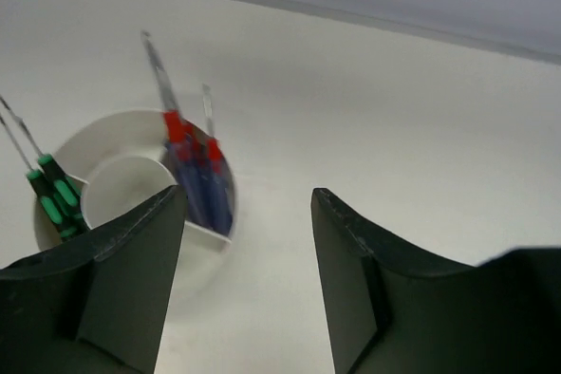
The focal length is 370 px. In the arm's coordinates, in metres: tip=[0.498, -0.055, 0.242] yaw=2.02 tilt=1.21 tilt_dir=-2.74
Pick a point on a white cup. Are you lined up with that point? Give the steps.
White cup: at (123, 181)
Going straight down, the gripper lands at: (230, 231)
Offset right in the picture ≈ -0.076 m
Offset up in the picture ≈ 0.030 m
Picture right, in the arm's axes = (cos(yaw), sin(yaw)) = (cos(2.02), sin(2.02)) = (-0.434, 0.901)
Picture up, in the arm's axes = (-sin(yaw), cos(yaw)) = (-0.901, -0.434)
Move = offset right · picture right + offset up · picture up = -0.076 · (-0.434, 0.901) + 0.030 · (-0.901, -0.434) = (0.006, -0.081) m
New position = tip + move = (0.498, -0.055) + (0.006, -0.081) = (0.504, -0.136) m
Length of the move = √(0.006² + (-0.081)²) = 0.081 m
Lined up (within 0.02 m)? 0.081 ≥ 0.02, so no
